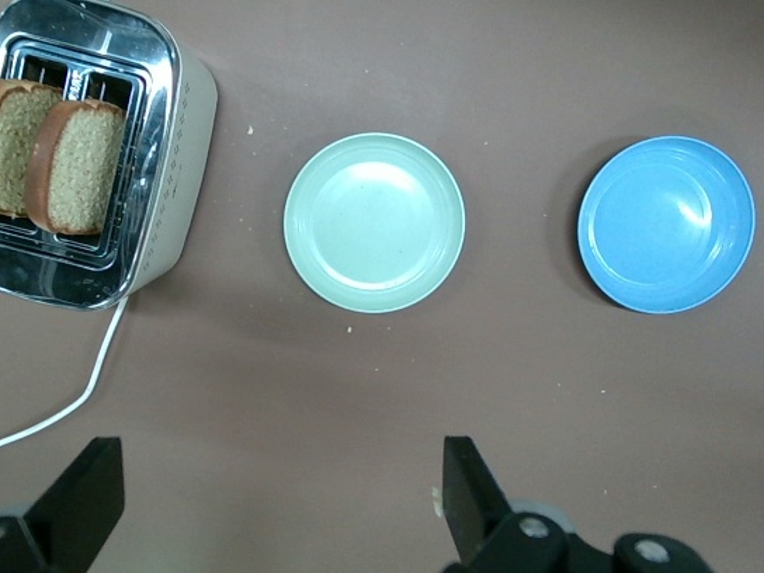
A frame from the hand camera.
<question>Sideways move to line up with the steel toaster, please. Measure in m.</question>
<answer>left by 0.175 m</answer>
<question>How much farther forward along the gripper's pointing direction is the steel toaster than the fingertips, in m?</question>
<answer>0.273 m</answer>
